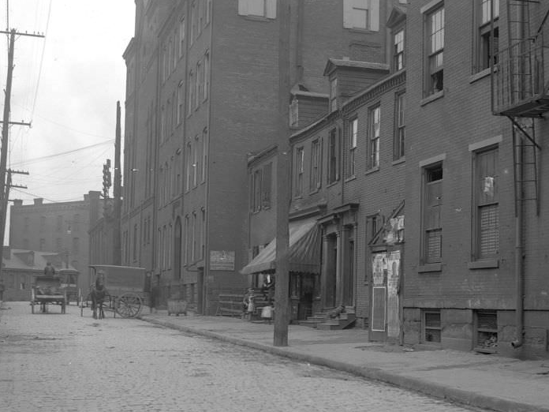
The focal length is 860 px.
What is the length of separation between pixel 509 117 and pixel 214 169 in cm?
2656

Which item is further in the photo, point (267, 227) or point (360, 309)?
point (267, 227)

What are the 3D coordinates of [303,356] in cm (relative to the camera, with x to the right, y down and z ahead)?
(56, 294, 1671)

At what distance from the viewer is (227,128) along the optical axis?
40529 millimetres

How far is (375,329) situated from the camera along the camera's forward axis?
65.6 feet

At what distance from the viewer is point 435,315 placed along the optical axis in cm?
1793

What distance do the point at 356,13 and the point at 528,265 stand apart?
29.6m

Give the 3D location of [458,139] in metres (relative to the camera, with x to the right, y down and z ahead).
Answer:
(3.69, -1.34, 17.16)

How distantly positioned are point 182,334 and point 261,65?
63.3 ft

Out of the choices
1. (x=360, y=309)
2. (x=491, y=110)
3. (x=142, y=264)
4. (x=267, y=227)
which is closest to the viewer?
(x=491, y=110)

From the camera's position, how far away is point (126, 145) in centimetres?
7066

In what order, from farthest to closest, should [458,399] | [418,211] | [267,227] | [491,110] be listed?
1. [267,227]
2. [418,211]
3. [491,110]
4. [458,399]

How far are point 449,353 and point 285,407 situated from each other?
282 inches

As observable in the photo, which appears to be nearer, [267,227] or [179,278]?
[267,227]

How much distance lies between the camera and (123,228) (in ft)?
226

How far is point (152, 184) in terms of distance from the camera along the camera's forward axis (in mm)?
56873

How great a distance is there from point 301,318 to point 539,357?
16.4 metres

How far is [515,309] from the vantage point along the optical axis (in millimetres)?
14957

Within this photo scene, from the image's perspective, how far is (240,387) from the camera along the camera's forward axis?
11.7 meters

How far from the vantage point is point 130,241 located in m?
64.5

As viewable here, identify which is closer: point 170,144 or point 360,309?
point 360,309

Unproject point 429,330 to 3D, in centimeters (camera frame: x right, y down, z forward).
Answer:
(329, 264, 1809)

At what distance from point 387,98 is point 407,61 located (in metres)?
4.88
